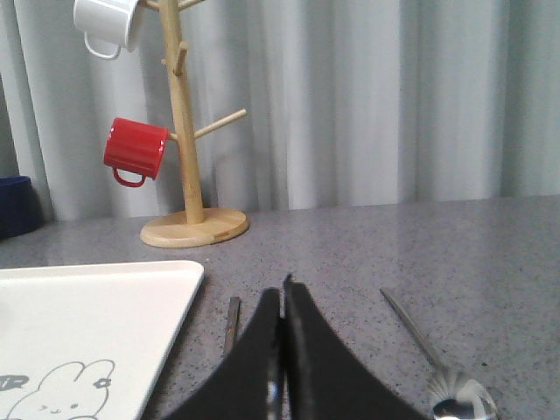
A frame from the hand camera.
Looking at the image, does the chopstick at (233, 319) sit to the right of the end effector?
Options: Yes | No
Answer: No
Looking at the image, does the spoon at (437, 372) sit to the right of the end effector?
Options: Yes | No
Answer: Yes
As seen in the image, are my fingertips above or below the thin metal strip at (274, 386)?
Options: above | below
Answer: above
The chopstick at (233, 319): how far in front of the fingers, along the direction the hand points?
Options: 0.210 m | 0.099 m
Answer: 0.210 m
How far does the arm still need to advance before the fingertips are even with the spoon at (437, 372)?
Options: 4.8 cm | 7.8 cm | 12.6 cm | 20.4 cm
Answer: 12.6 cm
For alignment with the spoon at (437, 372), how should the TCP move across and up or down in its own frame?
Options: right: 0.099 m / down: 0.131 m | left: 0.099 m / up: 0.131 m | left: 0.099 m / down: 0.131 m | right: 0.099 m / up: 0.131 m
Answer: right: 0.099 m / down: 0.131 m
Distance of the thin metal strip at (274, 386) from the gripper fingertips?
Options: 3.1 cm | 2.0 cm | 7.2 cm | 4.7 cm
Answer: 4.7 cm
